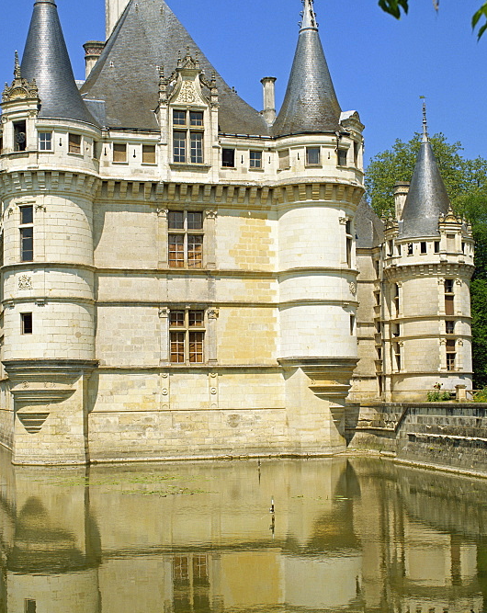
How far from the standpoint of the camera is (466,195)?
51.5 metres

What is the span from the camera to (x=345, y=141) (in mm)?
29234

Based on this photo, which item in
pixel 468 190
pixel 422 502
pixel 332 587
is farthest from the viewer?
pixel 468 190

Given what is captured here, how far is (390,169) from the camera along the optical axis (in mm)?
57461

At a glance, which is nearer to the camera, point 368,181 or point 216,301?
point 216,301

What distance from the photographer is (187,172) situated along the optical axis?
92.8 ft

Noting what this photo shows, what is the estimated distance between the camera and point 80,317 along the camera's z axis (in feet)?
87.1

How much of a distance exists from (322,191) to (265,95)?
6.23 m

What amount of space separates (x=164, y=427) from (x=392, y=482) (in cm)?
746

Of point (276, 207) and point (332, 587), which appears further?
point (276, 207)

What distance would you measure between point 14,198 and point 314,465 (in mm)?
11804

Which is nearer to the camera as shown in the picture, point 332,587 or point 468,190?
point 332,587

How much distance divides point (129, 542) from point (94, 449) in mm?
12324

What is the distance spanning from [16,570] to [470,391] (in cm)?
2295

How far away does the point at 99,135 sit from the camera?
1074 inches

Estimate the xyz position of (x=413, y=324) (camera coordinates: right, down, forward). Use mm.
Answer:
(7124, 758, 38727)

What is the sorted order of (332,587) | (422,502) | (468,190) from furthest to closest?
(468,190), (422,502), (332,587)

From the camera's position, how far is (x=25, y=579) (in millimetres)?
12694

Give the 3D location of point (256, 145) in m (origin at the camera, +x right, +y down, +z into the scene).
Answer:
(0.43, -5.16, 29.10)

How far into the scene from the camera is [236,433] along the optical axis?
28.7 metres

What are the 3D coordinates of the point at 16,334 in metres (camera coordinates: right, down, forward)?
(-6.51, 0.79, 26.21)

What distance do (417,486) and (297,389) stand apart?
698 cm

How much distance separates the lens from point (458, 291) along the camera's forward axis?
38.6 metres
